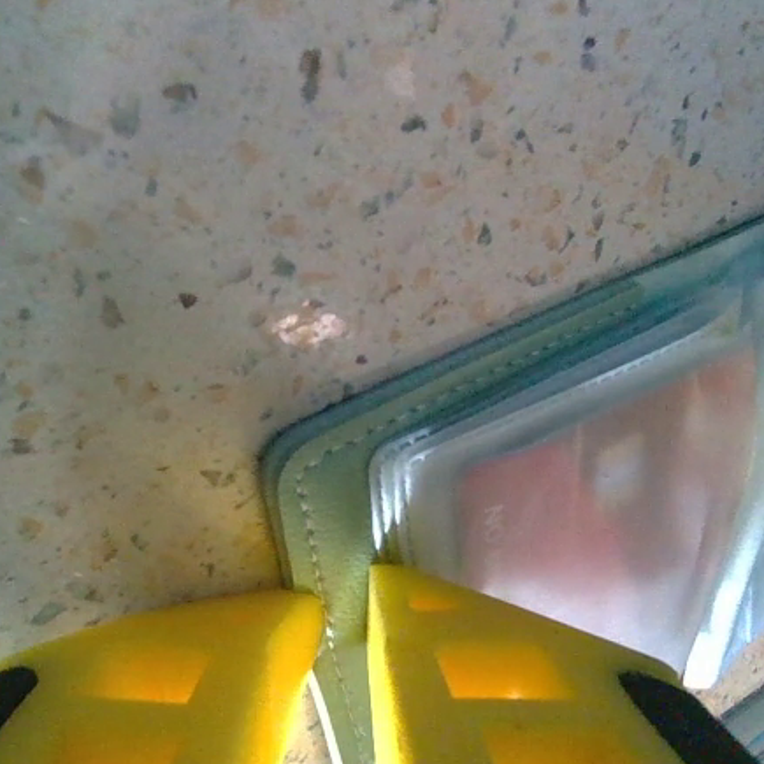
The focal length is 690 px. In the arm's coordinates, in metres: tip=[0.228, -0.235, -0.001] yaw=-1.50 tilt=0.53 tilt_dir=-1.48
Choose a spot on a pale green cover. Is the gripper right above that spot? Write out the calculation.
Pale green cover: pixel (324, 508)
Spot straight below the gripper: (323, 598)
Error right in the picture ≈ -0.003 m
Error up in the picture ≈ 0.020 m
Picture right, in the arm's axes = (cos(yaw), sin(yaw)) = (cos(-1.50), sin(-1.50)) = (0.071, -0.997)
Picture up, in the arm's axes = (-sin(yaw), cos(yaw)) = (0.997, 0.071)
Move = error right × picture right + error up × picture up = -0.003 × (0.071, -0.997) + 0.020 × (0.997, 0.071) = (0.020, 0.004) m
Target = tip + move = (0.228, -0.235) + (0.020, 0.004) = (0.248, -0.231) m
Length of the move = √(0.020² + 0.004²) = 0.02040 m
Lined up (within 0.02 m)? 0.02040 ≥ 0.02, so no
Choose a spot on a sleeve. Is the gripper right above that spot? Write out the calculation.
Sleeve: pixel (578, 508)
Spot straight below the gripper: (323, 598)
Error right in the picture ≈ 0.034 m
Error up in the picture ≈ 0.010 m
Picture right, in the arm's axes = (cos(yaw), sin(yaw)) = (cos(-1.50), sin(-1.50)) = (0.071, -0.997)
Picture up, in the arm's axes = (-sin(yaw), cos(yaw)) = (0.997, 0.071)
Move = error right × picture right + error up × picture up = 0.034 × (0.071, -0.997) + 0.010 × (0.997, 0.071) = (0.012, -0.033) m
Target = tip + move = (0.228, -0.235) + (0.012, -0.033) = (0.240, -0.268) m
Length of the move = √(0.012² + (-0.033)²) = 0.035 m
Lined up (within 0.02 m)? 0.035 ≥ 0.02, so no
